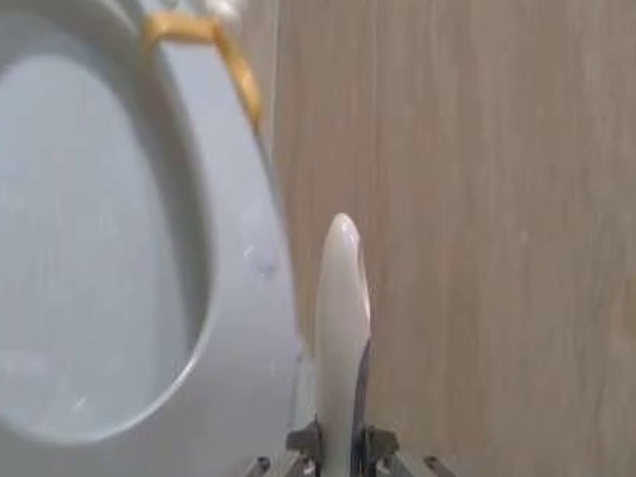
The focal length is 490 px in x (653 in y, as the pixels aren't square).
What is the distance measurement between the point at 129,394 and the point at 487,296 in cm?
44.2

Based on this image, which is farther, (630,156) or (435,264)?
(435,264)

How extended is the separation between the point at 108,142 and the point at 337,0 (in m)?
0.590

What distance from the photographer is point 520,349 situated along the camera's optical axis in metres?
0.580

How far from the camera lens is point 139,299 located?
40.4cm

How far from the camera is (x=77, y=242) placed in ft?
1.269

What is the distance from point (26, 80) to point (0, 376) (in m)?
0.185

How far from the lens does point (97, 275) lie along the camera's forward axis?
388 millimetres

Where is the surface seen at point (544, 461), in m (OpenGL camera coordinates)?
(0.255, -0.189, -0.538)

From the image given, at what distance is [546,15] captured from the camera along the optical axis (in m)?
0.641

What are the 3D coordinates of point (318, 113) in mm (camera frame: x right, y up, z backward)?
(-2, 165, -902)

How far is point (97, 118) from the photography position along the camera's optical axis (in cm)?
43.7

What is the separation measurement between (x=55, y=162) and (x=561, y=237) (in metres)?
0.526

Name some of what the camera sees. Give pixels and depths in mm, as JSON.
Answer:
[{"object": "toilet brush", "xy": [340, 286], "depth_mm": 211}]

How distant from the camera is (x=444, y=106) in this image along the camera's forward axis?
722 millimetres

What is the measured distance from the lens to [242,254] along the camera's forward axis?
1.341ft

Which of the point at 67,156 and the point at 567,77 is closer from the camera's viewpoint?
the point at 67,156

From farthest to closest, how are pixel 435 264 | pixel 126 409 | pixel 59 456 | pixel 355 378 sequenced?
pixel 435 264 > pixel 126 409 > pixel 59 456 > pixel 355 378
